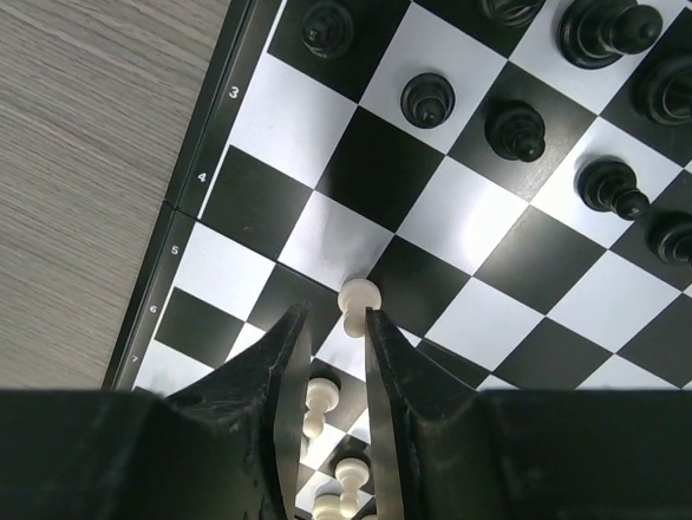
Distance of point [259, 443] from the lens? Reply in plain English.
Answer:
Approximately 65 mm.
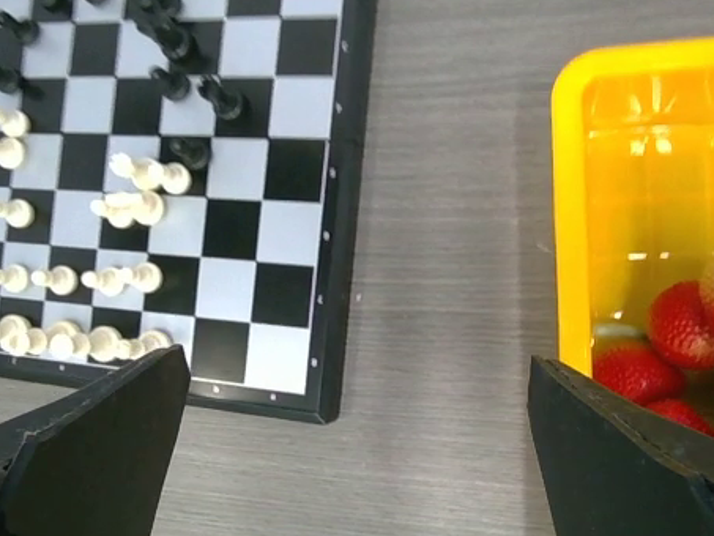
Distance of point [546, 262] from the lens? Reply in plain English.
Answer:
Approximately 298 mm.
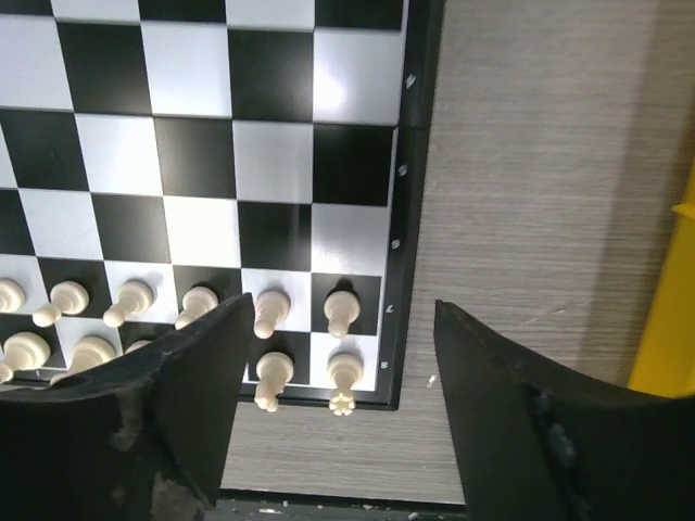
Distance of point [479, 473] from the lens? Reply in plain English.
Answer:
Approximately 98 mm.
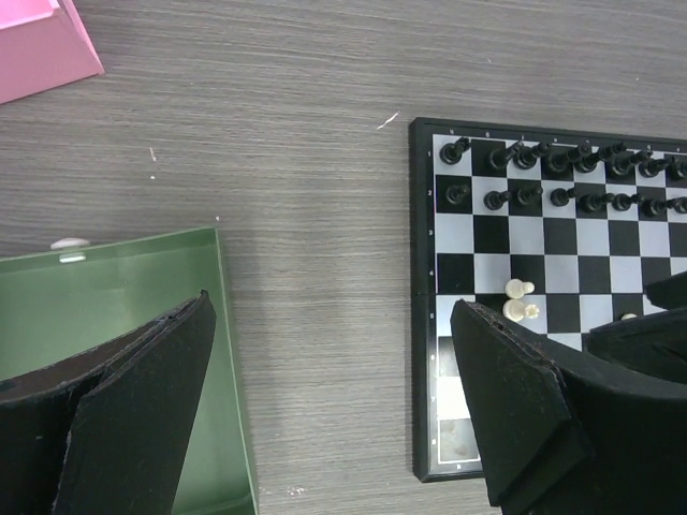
Distance of point [244, 75] from the lens? Reply in plain English.
Answer:
Approximately 329 mm.
